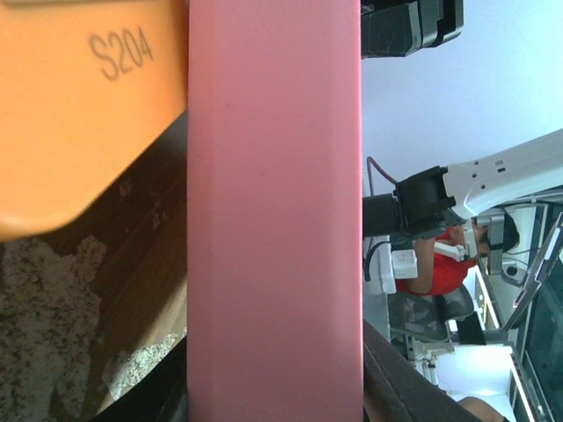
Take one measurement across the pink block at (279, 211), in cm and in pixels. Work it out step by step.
True span ≈ 3.2 cm
Edges: (188, 211), (360, 211)
Span in pixels = 360 - 188 = 172 px
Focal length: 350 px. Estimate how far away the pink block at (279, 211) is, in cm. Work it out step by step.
Distance = focal length · true span / span in pixels = 350 · 3.2 / 172 = 6.5 cm
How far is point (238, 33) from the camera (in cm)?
6.5
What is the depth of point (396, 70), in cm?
66.5
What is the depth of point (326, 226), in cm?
6.4
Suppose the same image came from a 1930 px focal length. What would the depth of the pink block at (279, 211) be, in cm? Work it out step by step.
Distance = focal length · true span / span in pixels = 1930 · 3.2 / 172 = 35.9 cm
